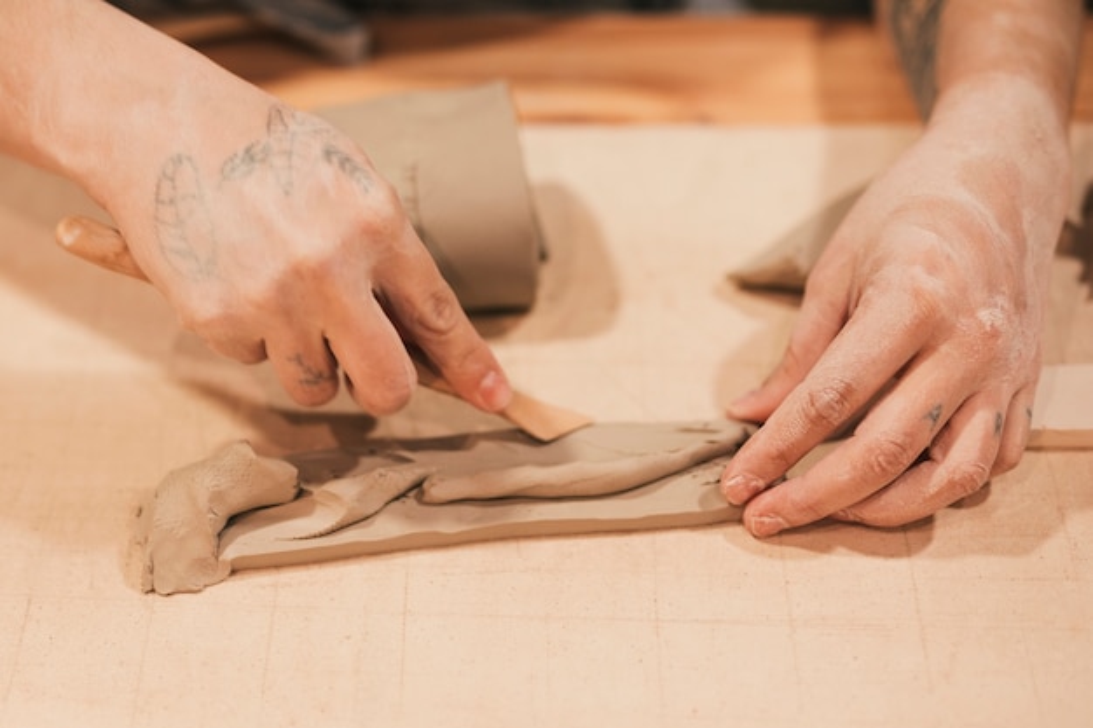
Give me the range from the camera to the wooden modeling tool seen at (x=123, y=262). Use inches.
approximately 21.8 in
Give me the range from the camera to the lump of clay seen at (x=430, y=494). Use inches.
approximately 22.5 in
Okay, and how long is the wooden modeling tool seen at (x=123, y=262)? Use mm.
approximately 188 mm
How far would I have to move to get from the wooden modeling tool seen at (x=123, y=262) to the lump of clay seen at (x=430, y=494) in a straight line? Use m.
approximately 0.132 m
